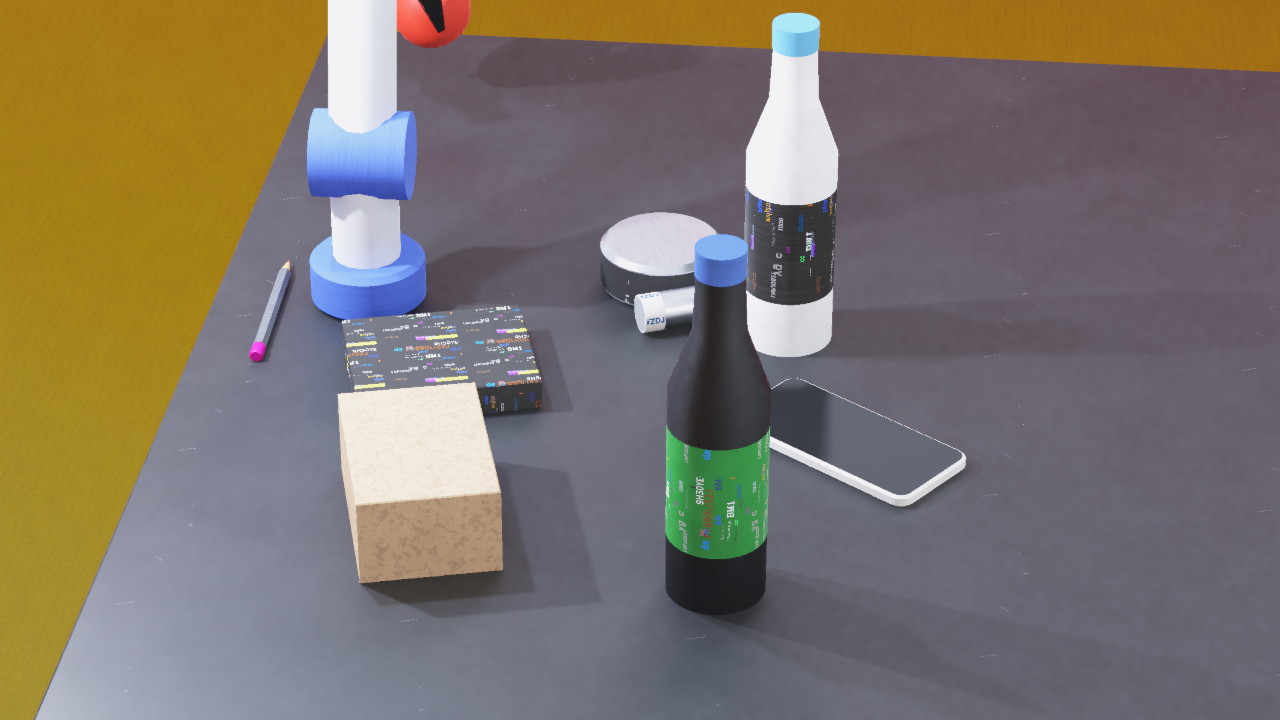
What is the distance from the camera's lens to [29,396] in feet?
12.629

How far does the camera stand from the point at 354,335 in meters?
2.130

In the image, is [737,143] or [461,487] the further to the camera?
[737,143]

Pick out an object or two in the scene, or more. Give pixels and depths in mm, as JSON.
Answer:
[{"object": "phone", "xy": [858, 444], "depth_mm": 2040}, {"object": "bottle", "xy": [717, 444], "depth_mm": 1834}]

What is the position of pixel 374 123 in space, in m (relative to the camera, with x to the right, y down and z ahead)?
(-0.176, -0.157, 2.132)

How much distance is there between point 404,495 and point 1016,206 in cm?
62.5

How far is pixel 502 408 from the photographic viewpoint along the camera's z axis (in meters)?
2.086

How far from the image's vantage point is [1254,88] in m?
2.496

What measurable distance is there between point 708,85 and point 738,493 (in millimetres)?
707

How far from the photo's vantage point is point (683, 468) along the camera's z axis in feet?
6.074

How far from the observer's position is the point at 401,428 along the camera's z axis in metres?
1.964

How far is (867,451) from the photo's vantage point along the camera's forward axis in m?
2.033

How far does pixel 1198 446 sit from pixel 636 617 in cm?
40.5

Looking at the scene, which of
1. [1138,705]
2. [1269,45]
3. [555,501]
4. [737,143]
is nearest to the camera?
[1138,705]

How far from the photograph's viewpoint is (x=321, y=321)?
218.7 cm

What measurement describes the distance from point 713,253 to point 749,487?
148 millimetres

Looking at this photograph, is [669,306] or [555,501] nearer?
[555,501]

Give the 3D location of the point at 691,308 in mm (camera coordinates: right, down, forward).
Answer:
(35, -35, 2167)
